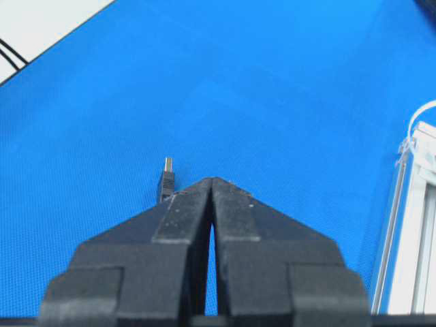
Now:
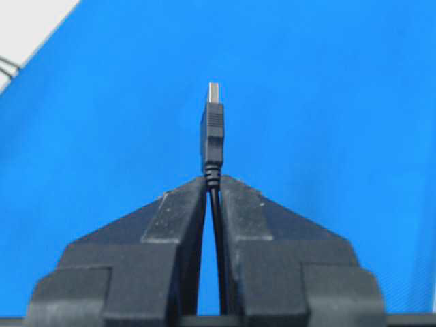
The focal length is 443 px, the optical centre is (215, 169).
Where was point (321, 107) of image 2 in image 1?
[291, 136]
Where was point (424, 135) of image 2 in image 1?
[375, 172]
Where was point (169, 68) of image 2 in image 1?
[163, 82]
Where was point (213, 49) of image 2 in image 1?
[204, 73]
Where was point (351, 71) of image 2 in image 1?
[320, 111]
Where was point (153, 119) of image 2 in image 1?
[143, 122]
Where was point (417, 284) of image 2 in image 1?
hidden
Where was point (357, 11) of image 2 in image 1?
[331, 65]
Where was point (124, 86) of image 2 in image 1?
[121, 90]
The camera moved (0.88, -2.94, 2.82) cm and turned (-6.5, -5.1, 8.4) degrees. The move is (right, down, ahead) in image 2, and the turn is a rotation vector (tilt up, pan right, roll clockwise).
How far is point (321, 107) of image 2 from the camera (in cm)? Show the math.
In image 1: (291, 136)
Lens distortion: small
Without the rotation = (291, 136) rotated by (6.5, 5.1, -8.4) degrees = (324, 70)
Shift in y = 70 - 107 = -37 px
Pixels from centre = 70 - 169 = -99 px
Depth = (focal length × move down - pixels from centre × move ahead) / shift = (443 × (-2.94) - (-99) × 2.82) / (-37) = (-1302.42 - (-279.18)) / (-37) = -1023.24 / (-37) = 27.7 cm
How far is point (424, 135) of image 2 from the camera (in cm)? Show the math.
In image 1: (375, 172)
Lens distortion: small
Without the rotation = (375, 172) rotated by (6.5, 5.1, -8.4) degrees = (418, 93)
Shift in y = 93 - 135 = -42 px
Pixels from centre = 93 - 169 = -76 px
Depth = (focal length × move down - pixels from centre × move ahead) / shift = (443 × (-2.94) - (-76) × 2.82) / (-42) = (-1302.42 - (-214.32)) / (-42) = -1088.1 / (-42) = 25.9 cm
